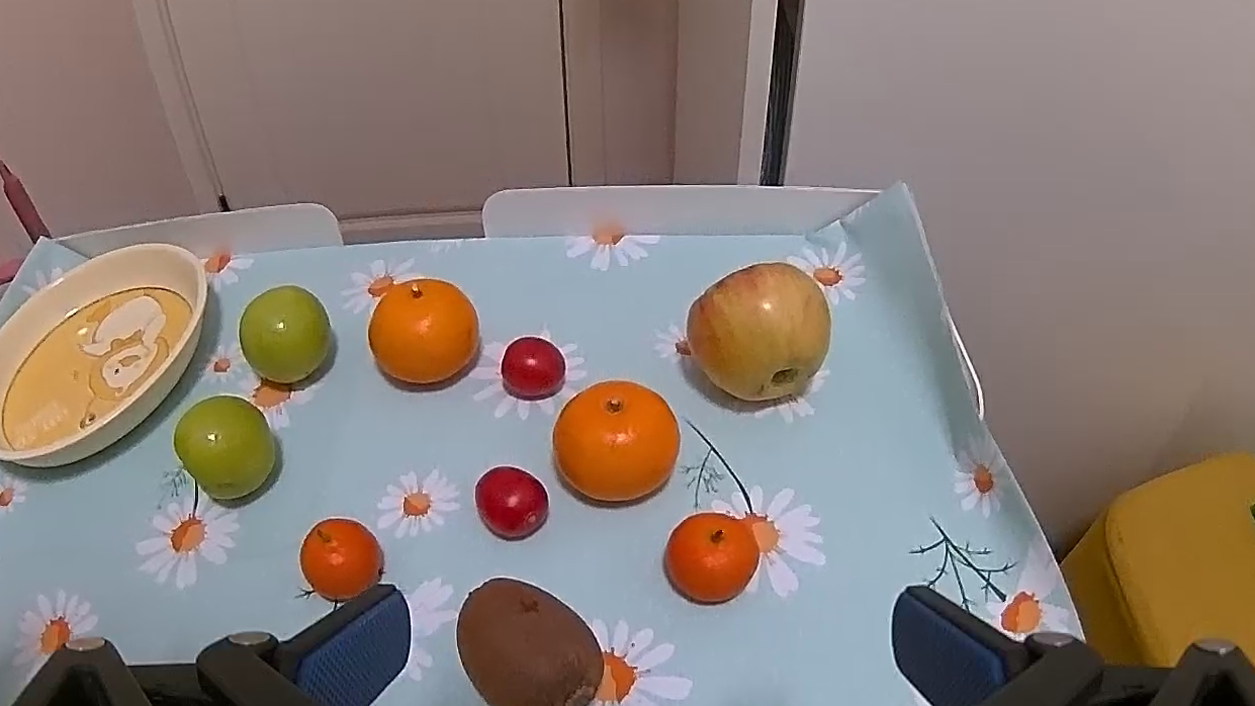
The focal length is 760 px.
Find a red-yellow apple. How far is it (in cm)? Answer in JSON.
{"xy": [757, 330], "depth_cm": 35.2}
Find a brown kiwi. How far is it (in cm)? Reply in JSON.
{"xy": [529, 654], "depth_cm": 26.4}
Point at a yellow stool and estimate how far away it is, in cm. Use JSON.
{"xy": [1231, 602], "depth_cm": 63.5}
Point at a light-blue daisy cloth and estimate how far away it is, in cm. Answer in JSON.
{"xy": [847, 701], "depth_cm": 28.5}
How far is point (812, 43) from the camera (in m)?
0.460
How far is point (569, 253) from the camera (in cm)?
47.9
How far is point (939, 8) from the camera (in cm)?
43.6
